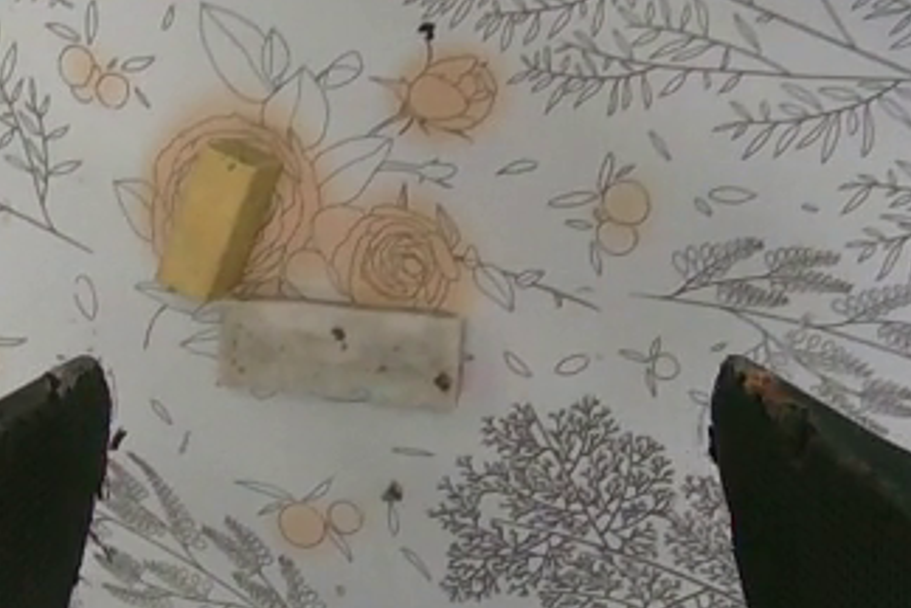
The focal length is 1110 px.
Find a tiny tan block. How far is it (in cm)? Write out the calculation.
Position in the image: (226, 198)
Edges: (185, 293), (248, 145)
Size in pixels = √((248 - 185)² + (293 - 145)²) = 161 px
Real size ≈ 3.4 cm
Distance = focal length × real size / size in pixels = 1110 × 3.4 / 161 = 23.4 cm
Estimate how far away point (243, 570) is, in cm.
26.6
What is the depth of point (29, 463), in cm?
12.1
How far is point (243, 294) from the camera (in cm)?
25.5
